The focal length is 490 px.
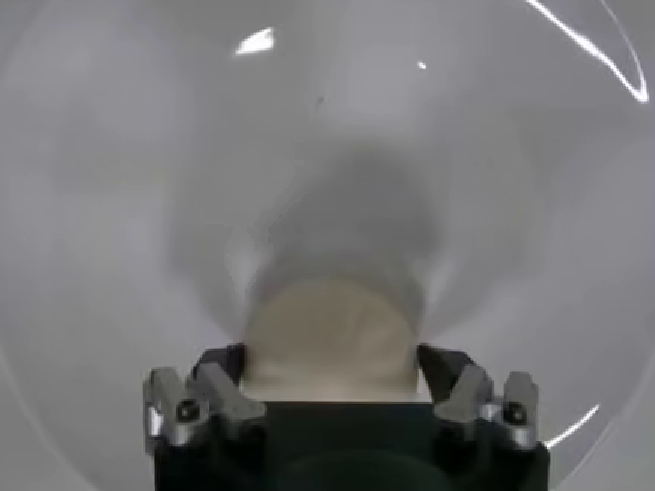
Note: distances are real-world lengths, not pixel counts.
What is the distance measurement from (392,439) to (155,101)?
18.4 centimetres

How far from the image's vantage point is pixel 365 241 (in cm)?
24.4

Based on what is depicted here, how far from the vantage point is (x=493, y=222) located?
9.73 inches

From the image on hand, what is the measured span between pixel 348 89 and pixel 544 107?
0.318ft

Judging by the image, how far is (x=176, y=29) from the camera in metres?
0.232

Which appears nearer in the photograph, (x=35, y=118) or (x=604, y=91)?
(x=35, y=118)

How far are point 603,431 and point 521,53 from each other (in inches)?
7.53

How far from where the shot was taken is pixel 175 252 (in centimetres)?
23.5

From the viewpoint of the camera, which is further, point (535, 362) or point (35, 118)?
point (535, 362)

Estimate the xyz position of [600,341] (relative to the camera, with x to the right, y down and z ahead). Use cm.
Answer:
(13.4, 4.7, 24.6)

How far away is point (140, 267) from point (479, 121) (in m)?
0.180

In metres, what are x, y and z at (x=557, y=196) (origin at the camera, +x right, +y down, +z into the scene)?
(0.114, -0.024, 0.247)

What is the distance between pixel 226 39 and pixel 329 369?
16.7 centimetres

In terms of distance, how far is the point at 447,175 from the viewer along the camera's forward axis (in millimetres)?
246

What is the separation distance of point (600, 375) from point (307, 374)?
0.144 m

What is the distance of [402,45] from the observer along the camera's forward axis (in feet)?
0.796

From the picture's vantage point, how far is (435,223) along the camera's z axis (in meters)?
0.246

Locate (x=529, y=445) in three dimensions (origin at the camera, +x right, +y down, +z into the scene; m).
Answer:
(0.061, 0.061, 0.152)

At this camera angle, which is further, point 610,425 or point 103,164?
point 610,425

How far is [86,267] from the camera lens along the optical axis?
225mm

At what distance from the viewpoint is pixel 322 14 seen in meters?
0.239
